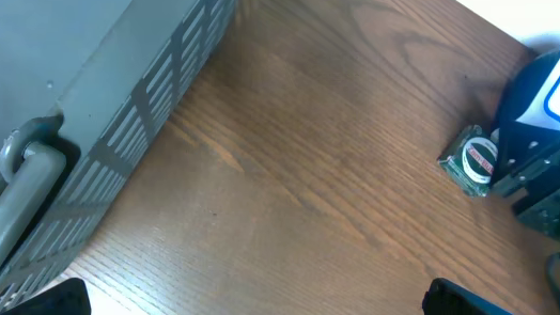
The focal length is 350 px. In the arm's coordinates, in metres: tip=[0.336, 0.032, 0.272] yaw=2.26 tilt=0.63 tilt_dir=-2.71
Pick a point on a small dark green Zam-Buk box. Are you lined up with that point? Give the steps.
Small dark green Zam-Buk box: at (468, 158)
Spot straight below the gripper: (201, 247)
Error right in the image ≈ 0.309 m
Error up in the image ≈ 0.106 m
Image right, in the arm's axes = (cos(yaw), sin(yaw)) = (cos(2.26), sin(2.26)) = (-0.636, 0.772)
Image up, in the arm's axes = (-sin(yaw), cos(yaw)) = (-0.772, -0.636)
Move = error right * image right + error up * image up = 0.309 * (-0.636, 0.772) + 0.106 * (-0.772, -0.636) = (-0.278, 0.171) m
Goal = tip + move = (0.336, 0.032) + (-0.278, 0.171) = (0.058, 0.203) m
Distance to move = sqrt((-0.278)^2 + 0.171^2) = 0.326 m
Lined up (within 0.02 m)? 0.326 >= 0.02, so no
